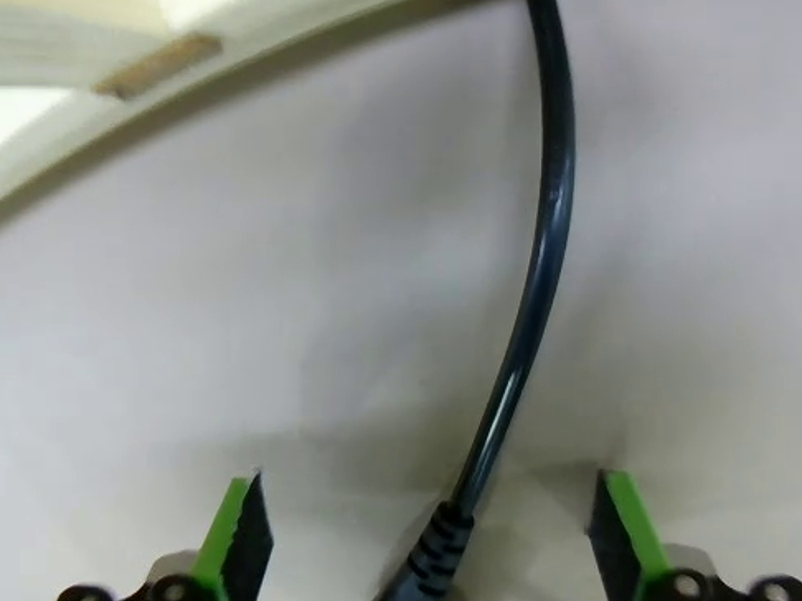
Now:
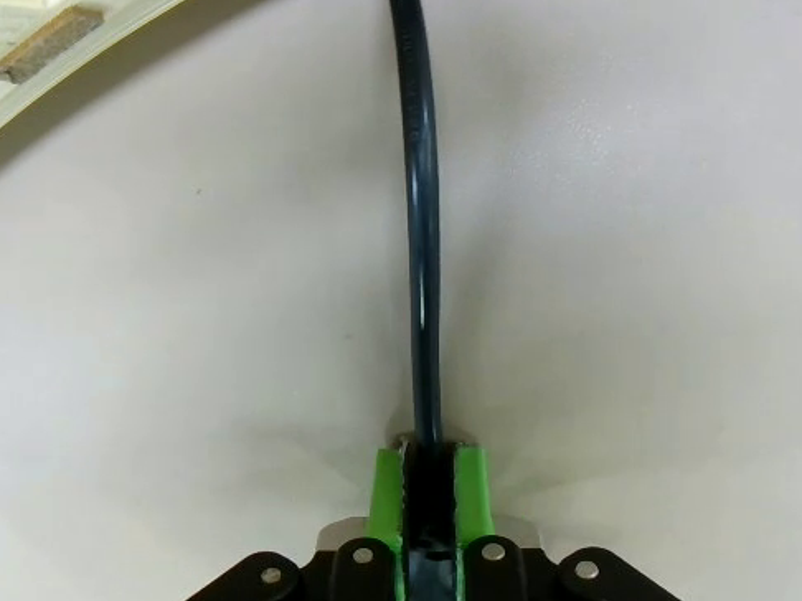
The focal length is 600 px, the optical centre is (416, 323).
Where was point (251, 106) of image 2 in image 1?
[352, 144]
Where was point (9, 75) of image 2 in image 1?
[116, 91]
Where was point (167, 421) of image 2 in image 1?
[231, 443]
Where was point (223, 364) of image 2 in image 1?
[296, 394]
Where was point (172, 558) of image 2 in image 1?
hidden
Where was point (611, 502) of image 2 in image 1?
hidden
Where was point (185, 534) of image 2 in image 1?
hidden
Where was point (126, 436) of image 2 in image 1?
[187, 452]
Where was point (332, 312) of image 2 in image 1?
[413, 357]
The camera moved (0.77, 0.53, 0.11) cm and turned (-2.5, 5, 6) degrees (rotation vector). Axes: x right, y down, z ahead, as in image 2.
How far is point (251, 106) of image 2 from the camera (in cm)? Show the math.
Same point in image 1: (352, 144)
Lens distortion: too large to triangulate
Depth ≈ 13.3 cm
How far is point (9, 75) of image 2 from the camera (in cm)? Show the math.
Same point in image 1: (116, 91)
Lens distortion: too large to triangulate
Depth ≈ 7.7 cm
